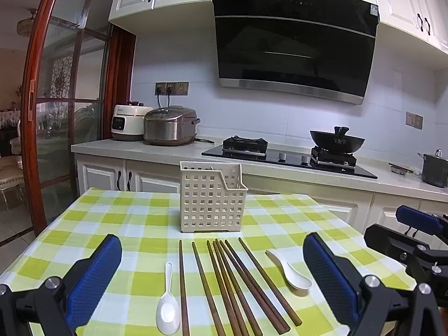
Q: Need depth of the table @ 128,221 from the camera.
A: Around 19.9 inches.
Q: what's the real distance the wok @ 337,142 to the table @ 128,221
A: I'd say 35.6 inches.
Q: Planning a pinch grasp on the cream perforated utensil holder @ 212,201: how wide is it?
A: Maybe 5.7 inches.
Q: I'd like the distance from the camera to the cream perforated utensil holder @ 212,201.
A: Close to 18.6 inches.
Q: How far from the camera would you say the dark extractor hood @ 291,54 is?
A: 40.1 inches, roughly.
